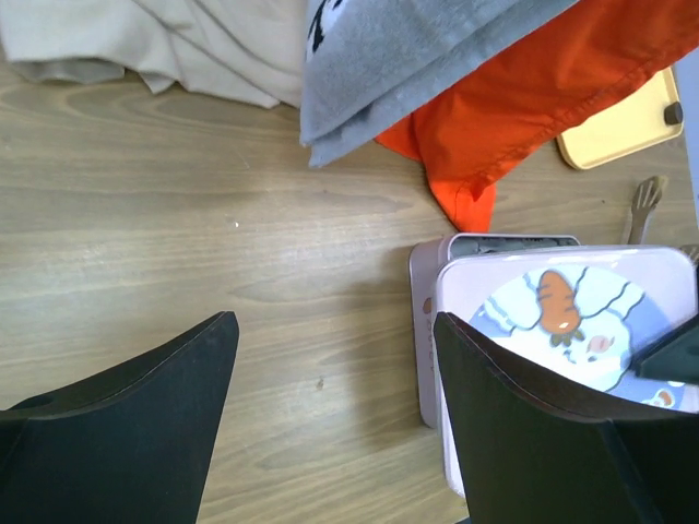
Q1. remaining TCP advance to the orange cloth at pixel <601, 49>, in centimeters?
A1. 18.3 cm

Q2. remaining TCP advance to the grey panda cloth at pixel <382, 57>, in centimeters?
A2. 11.2 cm

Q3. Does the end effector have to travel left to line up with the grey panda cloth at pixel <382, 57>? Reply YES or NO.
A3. NO

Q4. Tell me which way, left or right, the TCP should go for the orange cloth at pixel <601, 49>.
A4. right

